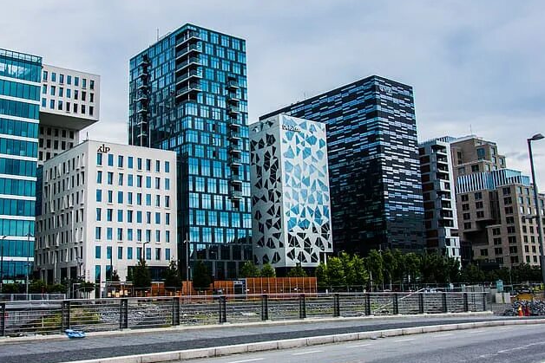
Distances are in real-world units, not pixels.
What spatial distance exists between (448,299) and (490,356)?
22.2 m

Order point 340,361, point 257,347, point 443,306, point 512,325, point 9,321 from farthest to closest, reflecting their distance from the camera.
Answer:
1. point 443,306
2. point 512,325
3. point 9,321
4. point 257,347
5. point 340,361

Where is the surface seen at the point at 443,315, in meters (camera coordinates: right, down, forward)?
(9.09, 7.15, 33.53)

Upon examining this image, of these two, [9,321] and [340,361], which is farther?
[9,321]

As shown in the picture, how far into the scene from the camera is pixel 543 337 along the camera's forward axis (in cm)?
2025

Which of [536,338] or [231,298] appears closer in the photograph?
[536,338]

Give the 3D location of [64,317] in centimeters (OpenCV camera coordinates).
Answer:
(-748, 490, 2193)

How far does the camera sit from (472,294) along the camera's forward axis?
37.2 metres

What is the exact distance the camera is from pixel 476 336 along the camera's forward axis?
2128 cm

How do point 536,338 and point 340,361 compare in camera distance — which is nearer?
point 340,361

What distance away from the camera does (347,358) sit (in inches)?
596

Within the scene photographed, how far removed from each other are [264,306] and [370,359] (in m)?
12.9

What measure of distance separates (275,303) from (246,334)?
720 centimetres

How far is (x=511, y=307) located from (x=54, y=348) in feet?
100

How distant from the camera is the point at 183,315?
82.7 feet

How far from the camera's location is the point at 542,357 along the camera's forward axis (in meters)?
14.5

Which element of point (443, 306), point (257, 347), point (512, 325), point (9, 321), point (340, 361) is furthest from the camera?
point (443, 306)

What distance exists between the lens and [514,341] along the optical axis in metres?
18.7

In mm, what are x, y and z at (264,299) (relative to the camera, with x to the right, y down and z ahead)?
(-381, 5157, 27091)

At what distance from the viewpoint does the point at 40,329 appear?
73.1 feet

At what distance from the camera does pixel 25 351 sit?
1750 centimetres

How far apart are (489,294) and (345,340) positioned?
4227 cm

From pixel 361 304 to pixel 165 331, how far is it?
1266cm
